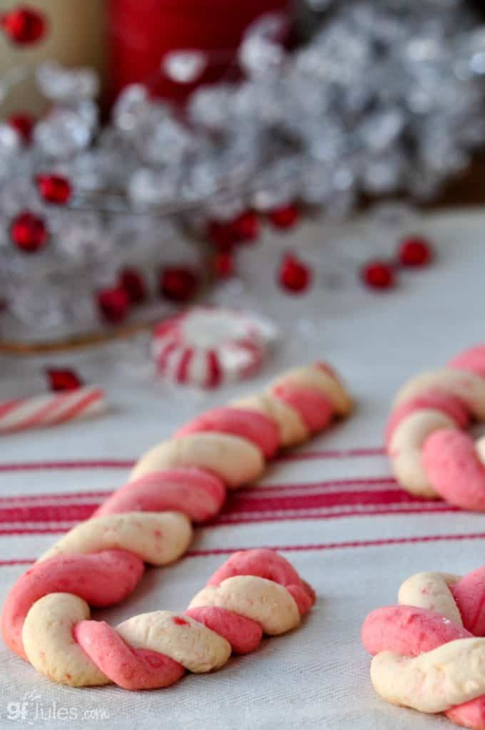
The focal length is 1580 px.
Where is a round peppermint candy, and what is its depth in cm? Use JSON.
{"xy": [210, 346], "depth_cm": 33.6}
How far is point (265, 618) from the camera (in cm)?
24.7
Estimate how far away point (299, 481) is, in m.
0.295
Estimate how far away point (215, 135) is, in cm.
38.0
